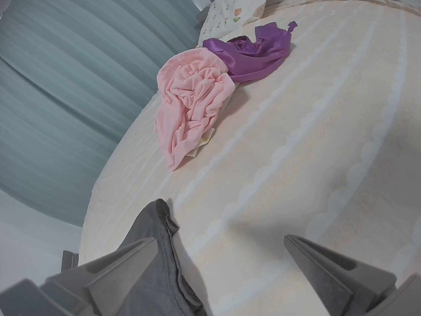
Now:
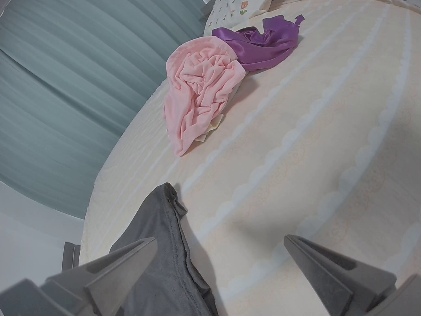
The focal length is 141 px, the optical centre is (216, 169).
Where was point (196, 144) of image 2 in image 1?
[188, 158]
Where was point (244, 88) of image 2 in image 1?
[235, 100]
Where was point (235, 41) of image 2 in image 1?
[225, 52]
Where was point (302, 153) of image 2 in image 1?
[291, 172]
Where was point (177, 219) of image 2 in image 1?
[169, 236]
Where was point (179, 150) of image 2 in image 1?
[171, 164]
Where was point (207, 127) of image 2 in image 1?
[198, 142]
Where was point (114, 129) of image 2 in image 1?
[112, 136]
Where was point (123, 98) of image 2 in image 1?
[120, 107]
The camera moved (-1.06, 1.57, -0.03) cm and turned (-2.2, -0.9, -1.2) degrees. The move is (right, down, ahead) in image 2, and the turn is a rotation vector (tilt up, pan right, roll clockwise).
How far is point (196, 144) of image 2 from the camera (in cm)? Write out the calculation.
Same point in image 1: (188, 158)
Lens distortion: small
Without the rotation = (188, 158) rotated by (2.2, 0.9, 1.2) degrees = (190, 152)
Disparity in y = 152 - 144 = 8 px, too small to triangulate
Estimated depth ≈ 25.5 cm
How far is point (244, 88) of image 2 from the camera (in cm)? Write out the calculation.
Same point in image 1: (235, 100)
Lens distortion: too large to triangulate
Estimated depth ≈ 24.6 cm
